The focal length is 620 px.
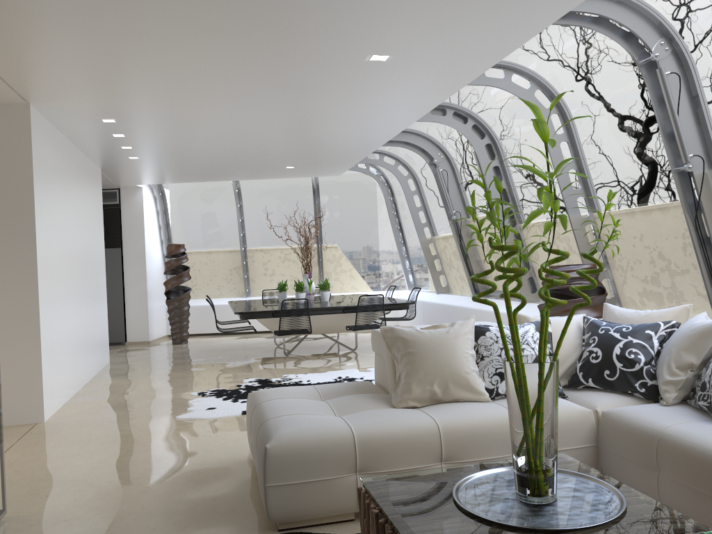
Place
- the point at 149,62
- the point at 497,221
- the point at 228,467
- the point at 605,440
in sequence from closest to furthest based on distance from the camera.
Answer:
the point at 497,221 → the point at 605,440 → the point at 228,467 → the point at 149,62

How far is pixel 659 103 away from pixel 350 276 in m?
8.47

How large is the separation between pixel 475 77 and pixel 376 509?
4.08 m

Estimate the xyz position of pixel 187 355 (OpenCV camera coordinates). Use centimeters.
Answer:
(-264, 139, 964)

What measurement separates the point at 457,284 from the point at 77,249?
234 inches

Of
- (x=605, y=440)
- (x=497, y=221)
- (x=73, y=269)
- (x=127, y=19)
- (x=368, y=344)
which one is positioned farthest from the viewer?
(x=368, y=344)

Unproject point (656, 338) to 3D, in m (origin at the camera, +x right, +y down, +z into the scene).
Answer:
(1.80, 0.43, 3.69)

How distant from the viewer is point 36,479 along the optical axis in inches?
159

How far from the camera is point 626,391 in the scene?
360 cm

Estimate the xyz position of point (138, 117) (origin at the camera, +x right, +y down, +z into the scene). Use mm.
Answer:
(-2210, -1517, 6271)

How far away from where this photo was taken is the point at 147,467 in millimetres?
4191

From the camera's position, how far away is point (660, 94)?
4.76 metres

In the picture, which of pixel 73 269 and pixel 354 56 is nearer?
pixel 354 56

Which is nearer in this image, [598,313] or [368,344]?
[598,313]

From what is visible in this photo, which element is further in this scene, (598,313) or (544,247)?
(598,313)

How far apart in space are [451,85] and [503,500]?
13.7 ft

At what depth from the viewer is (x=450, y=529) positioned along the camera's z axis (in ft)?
6.76

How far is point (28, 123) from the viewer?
5.60 m

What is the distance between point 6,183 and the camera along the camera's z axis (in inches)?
219

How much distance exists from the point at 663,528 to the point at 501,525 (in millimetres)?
515

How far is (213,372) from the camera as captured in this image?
797 centimetres

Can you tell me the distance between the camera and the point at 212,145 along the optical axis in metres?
7.84

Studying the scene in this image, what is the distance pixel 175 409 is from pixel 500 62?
4.63 metres
